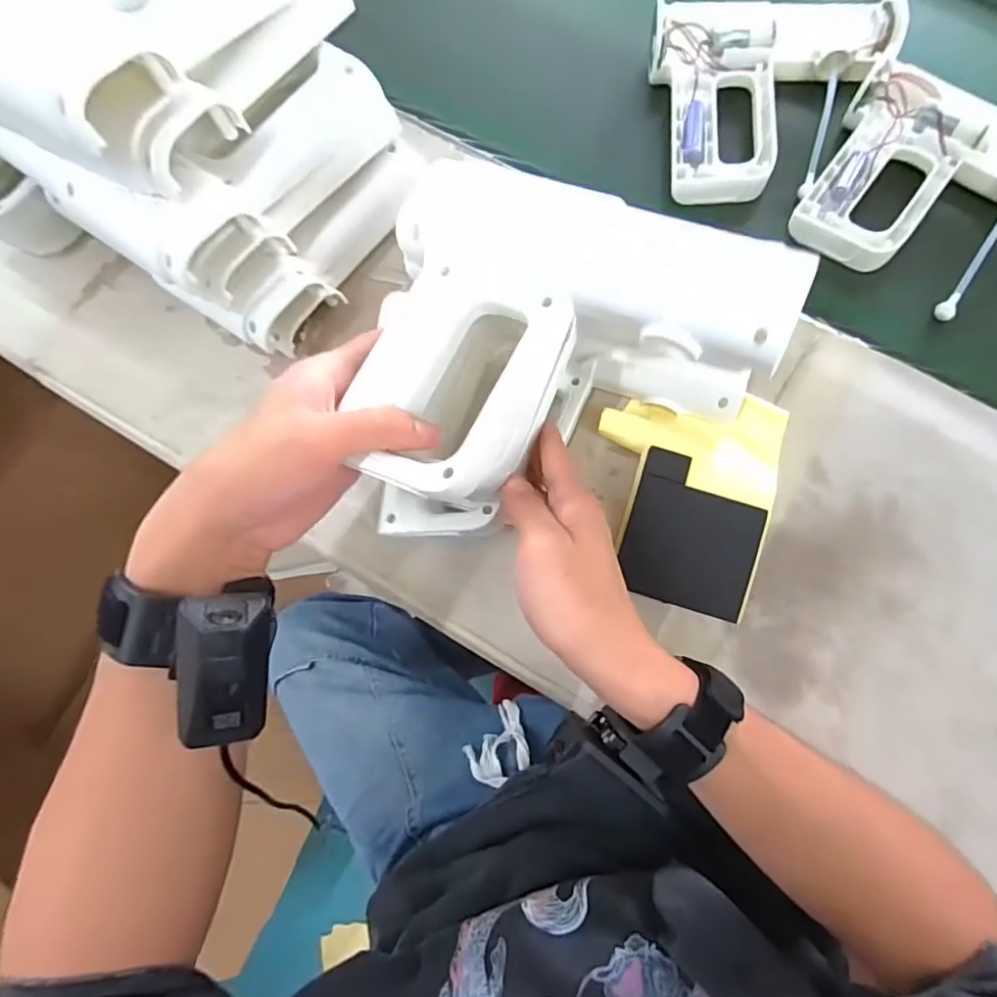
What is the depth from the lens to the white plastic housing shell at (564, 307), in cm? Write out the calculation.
Opposite edges: (395, 228), (791, 340)
Real span parallel to the image plane ~ 21.7 cm
Span in pixels = sqrt((791 - 395)**2 + (340 - 228)**2) = 412 px
Focal length ~ 560 px
Depth = focal length * real span / span in pixels = 560 * 21.7 / 412 = 29.5 cm
